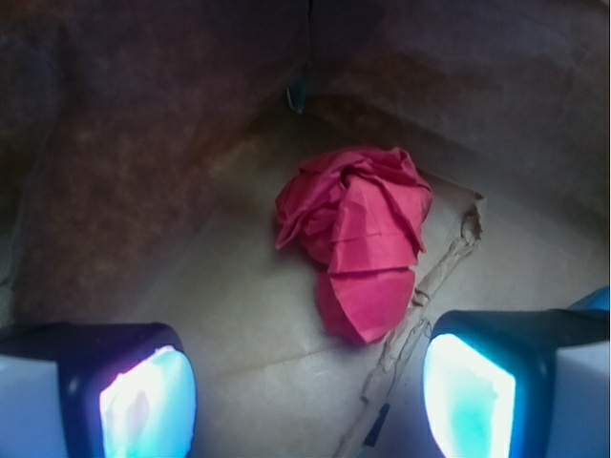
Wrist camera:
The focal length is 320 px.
(1) What's the distance to the spot at pixel <377, 68> from the camera position?
Solution: 13.2 centimeters
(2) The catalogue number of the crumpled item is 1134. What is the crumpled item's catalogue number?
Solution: It is 1134.
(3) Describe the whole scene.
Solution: The view looks into what appears to be a brown paper bag, with a crumpled red piece of paper near the middle. Two gripper fingertips glow brightly at the lower left and lower right. Part of something blue shows at the right edge, and the upper part of the scene is dim.
(4) Pick the farther one: the red paper at <358, 248> or the spot at pixel <301, 260>.
Solution: The spot at pixel <301, 260>
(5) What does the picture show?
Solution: A crumpled piece of red paper lies on a brown paper surface, with two glowing gripper fingertips in front of it.
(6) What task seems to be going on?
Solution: The gripper seems to be reaching to pick up the crumpled red paper.
